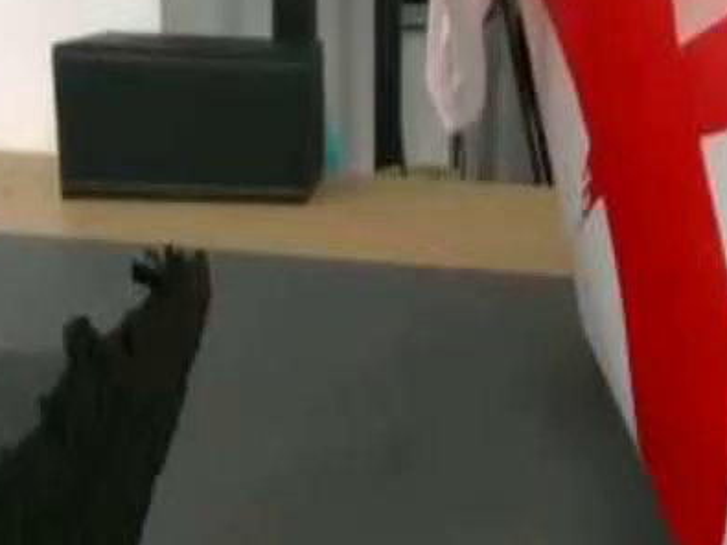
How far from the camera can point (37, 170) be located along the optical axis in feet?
2.920

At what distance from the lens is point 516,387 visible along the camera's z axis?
0.441m

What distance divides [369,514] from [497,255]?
31.6 cm

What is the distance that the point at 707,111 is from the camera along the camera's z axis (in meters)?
0.217

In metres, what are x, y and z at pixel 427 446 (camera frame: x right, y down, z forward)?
(0.030, 0.057, 0.394)

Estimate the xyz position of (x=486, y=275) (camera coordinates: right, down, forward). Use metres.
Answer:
(0.083, 0.001, 0.587)

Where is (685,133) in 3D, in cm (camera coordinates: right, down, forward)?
(8.3, -2.7, 22.1)

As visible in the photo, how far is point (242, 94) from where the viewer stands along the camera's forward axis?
75.3cm

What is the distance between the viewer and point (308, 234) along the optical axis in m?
0.689

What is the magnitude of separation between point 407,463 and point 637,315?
0.161 m

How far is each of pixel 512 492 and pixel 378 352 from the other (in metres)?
0.144

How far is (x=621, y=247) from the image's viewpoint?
241 mm

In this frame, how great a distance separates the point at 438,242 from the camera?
2.193ft

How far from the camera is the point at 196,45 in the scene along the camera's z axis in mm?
793

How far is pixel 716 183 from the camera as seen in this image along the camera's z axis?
0.717 ft
